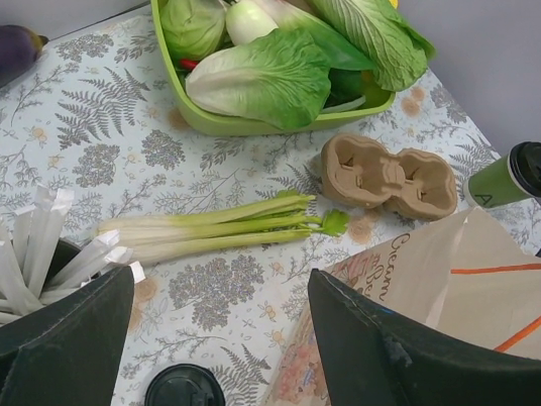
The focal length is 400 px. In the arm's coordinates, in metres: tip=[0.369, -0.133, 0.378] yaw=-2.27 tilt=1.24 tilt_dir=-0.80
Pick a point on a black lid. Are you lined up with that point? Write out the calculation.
Black lid: at (184, 398)
Spot straight below the gripper: (138, 343)
Offset right in the picture: about 0.056 m
Offset up in the picture: about -0.061 m
Picture right, in the arm's axes = (cos(yaw), sin(yaw)) = (cos(-2.27), sin(-2.27)) = (-0.644, -0.765)
Picture up, in the arm's axes = (-sin(yaw), cos(yaw)) = (0.765, -0.644)
Move = offset right * picture right + offset up * picture up = 0.056 * (-0.644, -0.765) + (-0.061) * (0.765, -0.644) = (-0.083, -0.004) m
Goal = tip + move = (0.369, -0.133) + (-0.083, -0.004) = (0.286, -0.137) m
Length of the move = sqrt((-0.083)^2 + (-0.004)^2) = 0.083 m
Lined up (within 0.02 m)? 0.083 >= 0.02, so no
